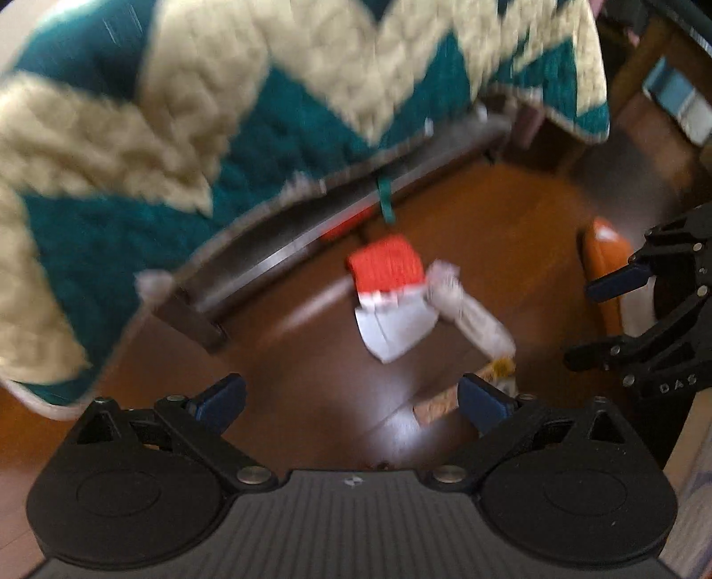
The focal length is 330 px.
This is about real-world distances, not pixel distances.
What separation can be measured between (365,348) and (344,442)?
0.12 m

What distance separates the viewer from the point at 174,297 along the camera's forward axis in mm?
275

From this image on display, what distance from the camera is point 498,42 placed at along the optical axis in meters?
0.21

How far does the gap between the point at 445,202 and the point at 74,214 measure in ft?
1.61

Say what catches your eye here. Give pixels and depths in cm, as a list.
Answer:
- red-and-white carton (387, 285): 39.9 cm
- crumpled white paper (471, 311): 42.4 cm

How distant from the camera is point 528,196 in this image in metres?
0.52

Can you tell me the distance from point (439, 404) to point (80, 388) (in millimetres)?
375

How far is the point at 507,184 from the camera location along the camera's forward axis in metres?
0.53

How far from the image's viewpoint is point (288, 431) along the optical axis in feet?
1.24

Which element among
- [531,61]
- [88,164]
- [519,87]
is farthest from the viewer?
[519,87]

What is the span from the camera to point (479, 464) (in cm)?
6.3

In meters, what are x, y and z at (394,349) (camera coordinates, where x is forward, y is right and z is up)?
(0.415, 0.052, -0.066)

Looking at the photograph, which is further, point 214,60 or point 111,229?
point 111,229

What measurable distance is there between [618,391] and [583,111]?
17.21 inches

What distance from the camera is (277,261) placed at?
1.128ft

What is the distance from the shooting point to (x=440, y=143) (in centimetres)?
40.8

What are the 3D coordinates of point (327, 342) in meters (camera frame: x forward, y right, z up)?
(0.421, -0.032, -0.058)

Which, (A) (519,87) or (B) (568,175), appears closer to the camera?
(A) (519,87)
